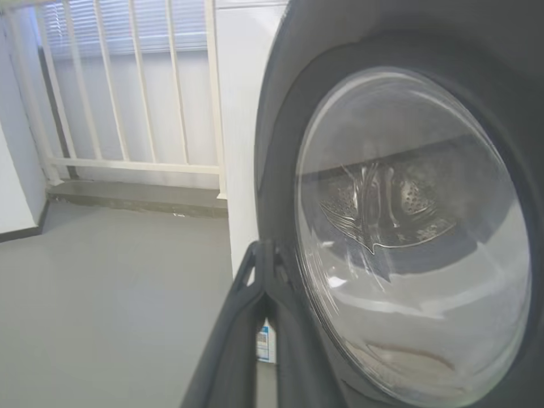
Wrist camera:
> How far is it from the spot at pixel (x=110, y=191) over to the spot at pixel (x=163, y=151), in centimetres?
39.5 centimetres
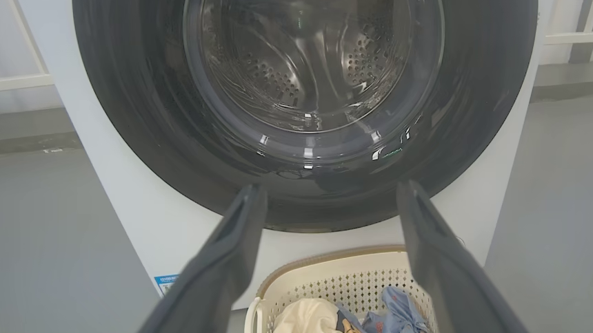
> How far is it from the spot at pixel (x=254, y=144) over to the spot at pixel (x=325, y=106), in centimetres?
10.9 centimetres
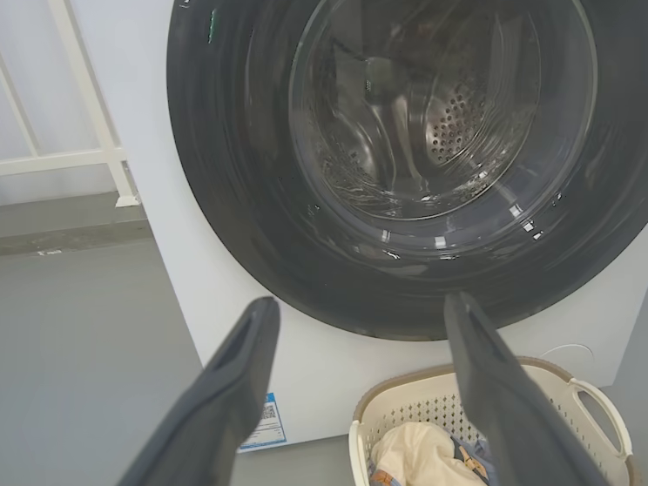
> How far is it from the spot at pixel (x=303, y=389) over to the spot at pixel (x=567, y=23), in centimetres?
49.0 centimetres
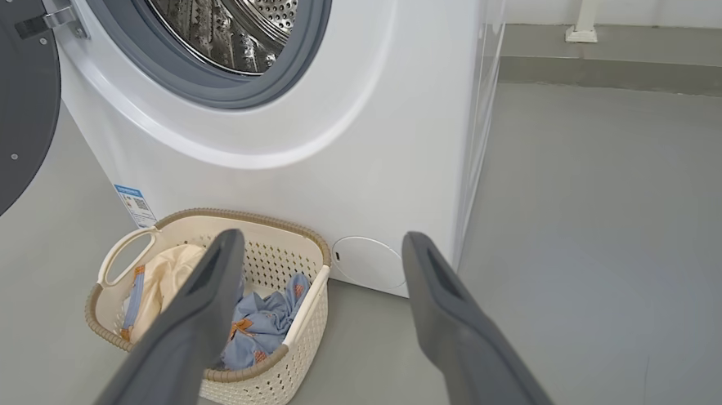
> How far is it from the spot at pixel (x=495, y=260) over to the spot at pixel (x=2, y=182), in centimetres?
66.3 centimetres
